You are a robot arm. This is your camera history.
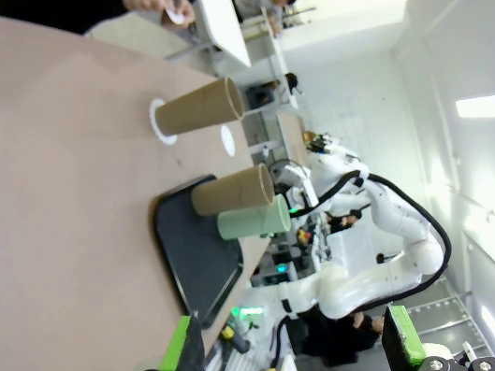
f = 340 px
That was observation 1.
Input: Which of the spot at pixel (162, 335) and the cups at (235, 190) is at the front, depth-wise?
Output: the spot at pixel (162, 335)
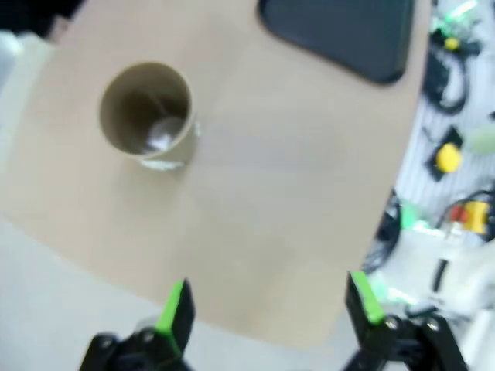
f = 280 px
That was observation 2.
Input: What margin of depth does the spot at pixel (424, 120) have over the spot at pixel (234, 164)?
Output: 18 centimetres
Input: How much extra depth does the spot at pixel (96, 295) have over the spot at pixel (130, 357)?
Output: 105 centimetres
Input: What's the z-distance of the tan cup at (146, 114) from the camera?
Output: 32 centimetres
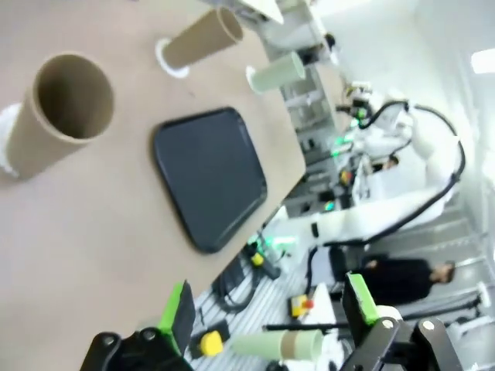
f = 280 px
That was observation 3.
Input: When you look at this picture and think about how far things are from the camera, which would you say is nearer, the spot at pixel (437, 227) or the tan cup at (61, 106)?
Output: the tan cup at (61, 106)
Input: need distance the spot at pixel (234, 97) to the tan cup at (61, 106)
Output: 55 centimetres
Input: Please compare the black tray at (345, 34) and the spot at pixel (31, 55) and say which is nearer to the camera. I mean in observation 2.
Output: the black tray at (345, 34)
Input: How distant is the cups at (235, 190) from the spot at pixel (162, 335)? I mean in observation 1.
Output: 31 centimetres
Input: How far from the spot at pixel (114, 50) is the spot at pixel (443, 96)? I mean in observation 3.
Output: 517 centimetres
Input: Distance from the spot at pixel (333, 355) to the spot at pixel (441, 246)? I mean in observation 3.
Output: 342 centimetres
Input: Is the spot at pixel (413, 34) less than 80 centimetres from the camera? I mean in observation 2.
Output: yes
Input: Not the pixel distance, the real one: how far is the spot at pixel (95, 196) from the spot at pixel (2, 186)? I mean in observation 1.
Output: 15 centimetres
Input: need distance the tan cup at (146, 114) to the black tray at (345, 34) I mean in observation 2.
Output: 33 centimetres
